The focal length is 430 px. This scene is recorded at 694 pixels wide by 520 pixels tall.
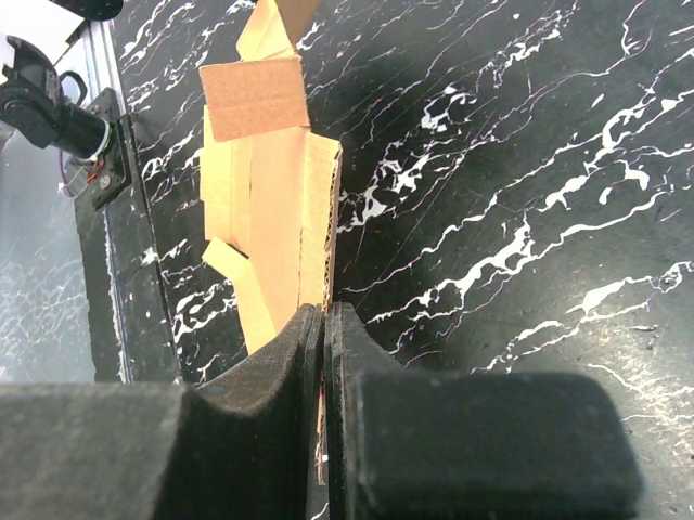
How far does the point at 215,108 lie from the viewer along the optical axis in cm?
18.1

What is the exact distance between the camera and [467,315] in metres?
0.29

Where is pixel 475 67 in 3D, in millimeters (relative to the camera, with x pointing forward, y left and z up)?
(336, -101, 156)

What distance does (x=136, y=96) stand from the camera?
1.932 ft

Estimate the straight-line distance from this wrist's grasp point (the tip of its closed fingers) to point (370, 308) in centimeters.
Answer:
18.0

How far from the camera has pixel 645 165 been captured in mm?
259

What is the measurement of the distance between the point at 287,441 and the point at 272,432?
0.02m

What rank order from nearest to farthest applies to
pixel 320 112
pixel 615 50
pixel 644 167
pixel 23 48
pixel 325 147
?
pixel 325 147 → pixel 644 167 → pixel 615 50 → pixel 320 112 → pixel 23 48

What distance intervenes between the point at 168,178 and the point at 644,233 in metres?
0.47

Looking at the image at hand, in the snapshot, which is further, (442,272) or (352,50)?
(352,50)

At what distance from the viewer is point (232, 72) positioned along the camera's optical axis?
17.3 centimetres

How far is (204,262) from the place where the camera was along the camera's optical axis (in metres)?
0.43

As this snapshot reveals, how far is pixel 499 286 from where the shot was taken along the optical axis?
0.28 metres

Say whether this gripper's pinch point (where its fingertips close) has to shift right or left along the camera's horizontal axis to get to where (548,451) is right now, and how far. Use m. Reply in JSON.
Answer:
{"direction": "right", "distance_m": 0.023}

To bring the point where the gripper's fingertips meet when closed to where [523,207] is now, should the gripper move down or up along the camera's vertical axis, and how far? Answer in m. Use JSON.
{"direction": "up", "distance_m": 0.055}

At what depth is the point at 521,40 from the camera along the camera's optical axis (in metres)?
0.32

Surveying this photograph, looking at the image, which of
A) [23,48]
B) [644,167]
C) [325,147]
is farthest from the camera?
[23,48]

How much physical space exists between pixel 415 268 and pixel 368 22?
254 millimetres

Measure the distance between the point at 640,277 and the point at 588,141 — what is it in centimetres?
9.6

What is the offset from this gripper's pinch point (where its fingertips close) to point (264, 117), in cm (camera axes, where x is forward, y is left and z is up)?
(2.6, 2.6, 7.7)

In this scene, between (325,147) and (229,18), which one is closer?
(325,147)

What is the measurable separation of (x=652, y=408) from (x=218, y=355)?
0.33 metres

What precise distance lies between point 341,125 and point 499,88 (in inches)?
5.46

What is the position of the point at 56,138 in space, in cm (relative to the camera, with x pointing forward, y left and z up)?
(52.2, 36.0, 15.6)

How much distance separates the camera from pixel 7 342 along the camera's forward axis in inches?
23.36

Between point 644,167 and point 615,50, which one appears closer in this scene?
point 644,167

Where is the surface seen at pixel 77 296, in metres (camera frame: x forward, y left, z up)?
(0.531, 0.339, -0.041)
